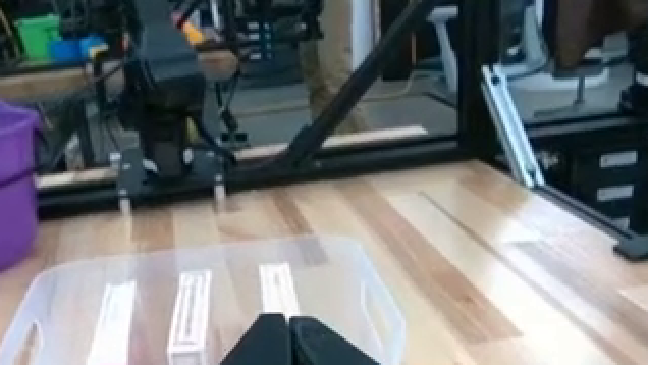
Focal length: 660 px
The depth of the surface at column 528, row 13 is 375.6 centimeters.
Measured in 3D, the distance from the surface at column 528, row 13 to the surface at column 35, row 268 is 355.0 centimeters.
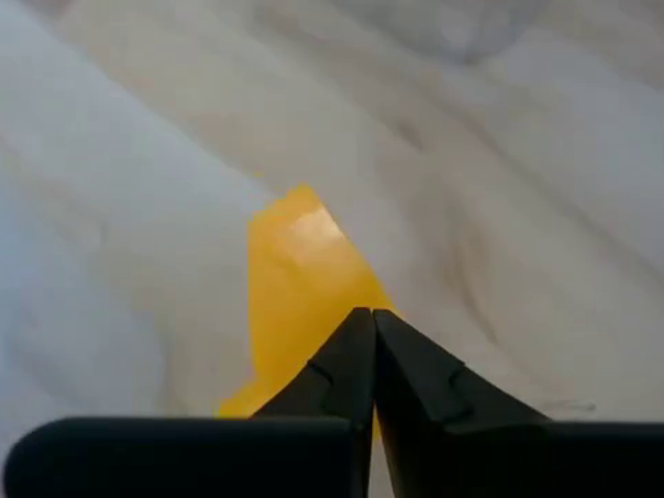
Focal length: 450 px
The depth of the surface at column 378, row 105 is 13.7 centimeters.
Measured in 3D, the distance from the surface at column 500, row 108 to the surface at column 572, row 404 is 8.6 centimeters.
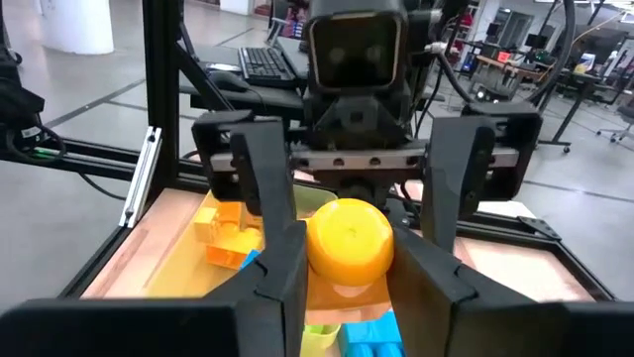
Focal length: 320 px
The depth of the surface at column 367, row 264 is 8.9 centimeters.
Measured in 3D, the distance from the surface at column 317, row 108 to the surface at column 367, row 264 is 11.5 centimeters.
